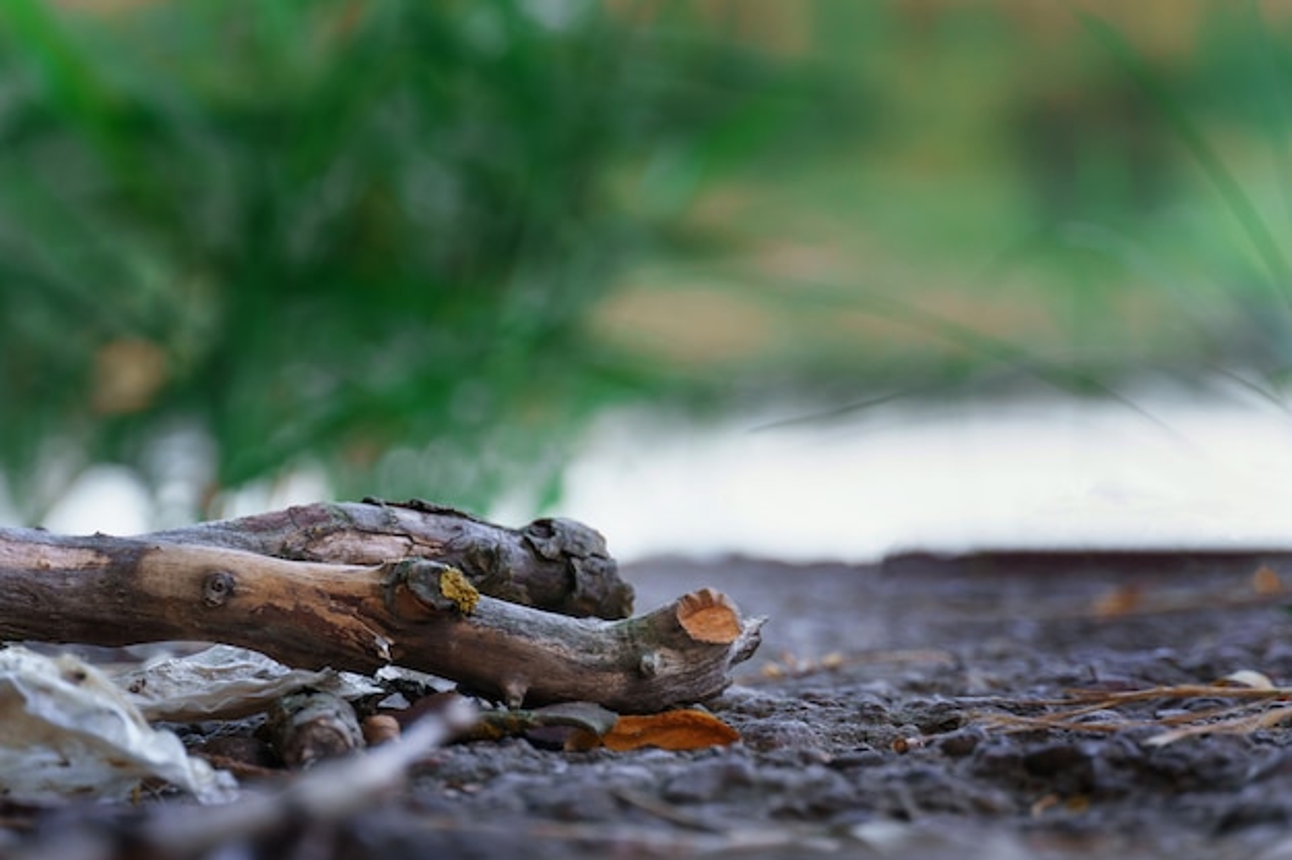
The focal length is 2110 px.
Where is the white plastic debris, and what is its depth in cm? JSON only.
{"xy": [225, 685], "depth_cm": 63.5}
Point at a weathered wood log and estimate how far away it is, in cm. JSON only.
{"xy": [438, 537], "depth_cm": 66.0}
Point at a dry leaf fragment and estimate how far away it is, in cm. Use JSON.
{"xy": [669, 731], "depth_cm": 63.5}
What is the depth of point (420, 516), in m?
0.664
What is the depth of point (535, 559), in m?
0.671
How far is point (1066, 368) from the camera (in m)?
0.790
